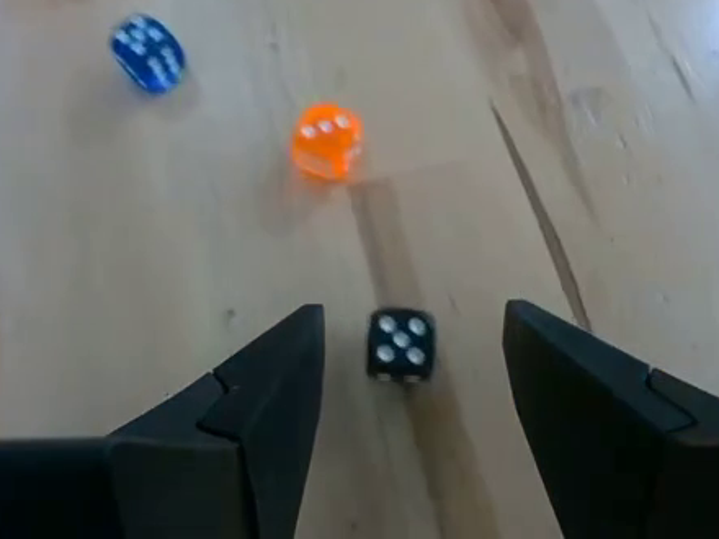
<question>A curtain is raised over the photo from its bottom edge. Which of the orange die at (326, 141) or the blue die at (147, 51) gets covered first?
(A) the orange die (B) the blue die</question>
<answer>(A) the orange die</answer>
<question>Going straight to the black die at (399, 345) from the blue die at (147, 51), does the wrist move toward the image's left or right side?
(A) left (B) right</question>
<answer>(B) right</answer>
<question>Were the wrist camera rolled upside down about its lens axis, would the blue die at (147, 51) show up to the left or right of the orange die at (326, 141)?
(A) left (B) right</question>
<answer>(B) right</answer>
